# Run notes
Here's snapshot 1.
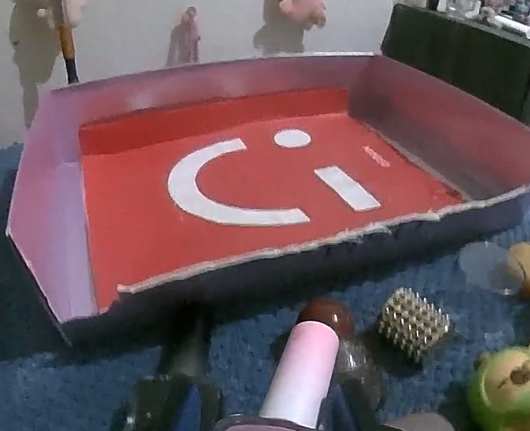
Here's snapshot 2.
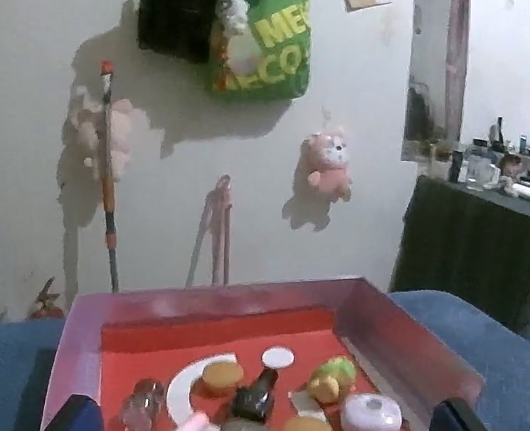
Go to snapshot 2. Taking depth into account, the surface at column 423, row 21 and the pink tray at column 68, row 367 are 67.3 inches apart.
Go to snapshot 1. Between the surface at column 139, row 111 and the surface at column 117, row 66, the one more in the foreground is the surface at column 139, row 111.
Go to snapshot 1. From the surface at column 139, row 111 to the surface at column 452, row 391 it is 12.3 inches.
